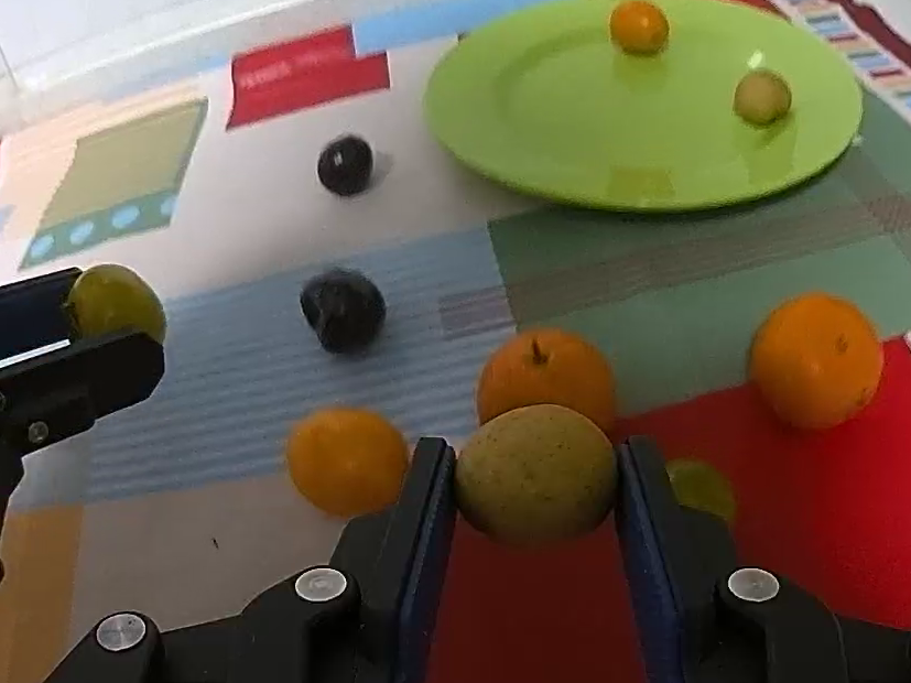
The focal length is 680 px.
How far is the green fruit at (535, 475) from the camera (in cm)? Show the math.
Actual size ≈ 2.4 cm
Endpoints: (524, 406), (547, 543)
Size in pixels = √((547 - 524)² + (543 - 406)²) = 139 px
Distance from the camera = focal length × actual size / size in pixels = 680 × 2.4 / 139 = 11.7 cm
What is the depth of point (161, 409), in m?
0.23
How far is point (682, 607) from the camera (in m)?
0.07
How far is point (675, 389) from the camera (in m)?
0.21
